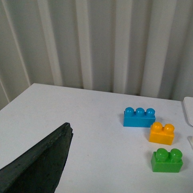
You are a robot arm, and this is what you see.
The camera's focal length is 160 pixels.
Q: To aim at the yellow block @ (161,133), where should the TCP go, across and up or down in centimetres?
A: 10.2 cm to the right and 23.4 cm down.
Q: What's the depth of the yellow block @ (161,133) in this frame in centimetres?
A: Around 43.9 cm.
